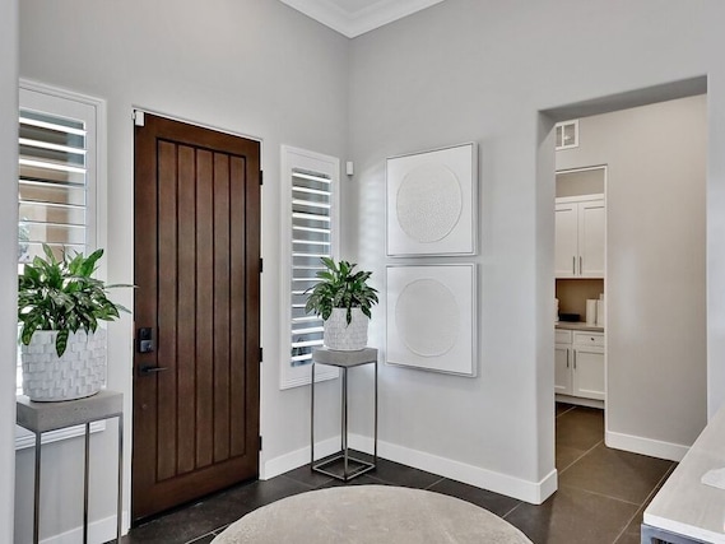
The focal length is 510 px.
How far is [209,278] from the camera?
11.3 feet

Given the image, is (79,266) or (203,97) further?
(203,97)

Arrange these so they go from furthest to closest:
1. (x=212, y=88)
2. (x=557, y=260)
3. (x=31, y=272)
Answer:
1. (x=557, y=260)
2. (x=212, y=88)
3. (x=31, y=272)

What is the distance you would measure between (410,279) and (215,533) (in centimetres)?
215

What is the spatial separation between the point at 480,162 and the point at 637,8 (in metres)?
1.29

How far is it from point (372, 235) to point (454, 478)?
2004mm

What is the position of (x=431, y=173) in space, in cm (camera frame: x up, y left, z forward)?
(75, -53, 384)

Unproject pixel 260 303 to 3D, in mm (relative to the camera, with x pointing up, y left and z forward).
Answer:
(-234, 745, 3745)

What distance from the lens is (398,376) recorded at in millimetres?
4106

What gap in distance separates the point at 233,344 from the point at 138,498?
1.08 metres

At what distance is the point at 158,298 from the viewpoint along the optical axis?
3163 millimetres

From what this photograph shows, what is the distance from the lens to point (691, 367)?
3909mm

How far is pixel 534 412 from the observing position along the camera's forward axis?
11.0 ft

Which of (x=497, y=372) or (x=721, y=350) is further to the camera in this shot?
(x=497, y=372)

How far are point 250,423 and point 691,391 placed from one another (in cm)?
340

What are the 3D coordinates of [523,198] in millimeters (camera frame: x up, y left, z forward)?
(502, -1092, 3410)

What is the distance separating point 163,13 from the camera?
318cm

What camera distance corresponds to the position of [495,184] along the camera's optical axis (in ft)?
11.7

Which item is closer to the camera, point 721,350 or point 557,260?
point 721,350

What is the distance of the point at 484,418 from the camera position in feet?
11.8

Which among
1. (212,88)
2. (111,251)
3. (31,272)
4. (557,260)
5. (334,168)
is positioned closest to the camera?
(31,272)

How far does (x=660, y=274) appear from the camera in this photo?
160 inches

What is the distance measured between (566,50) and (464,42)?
793 millimetres
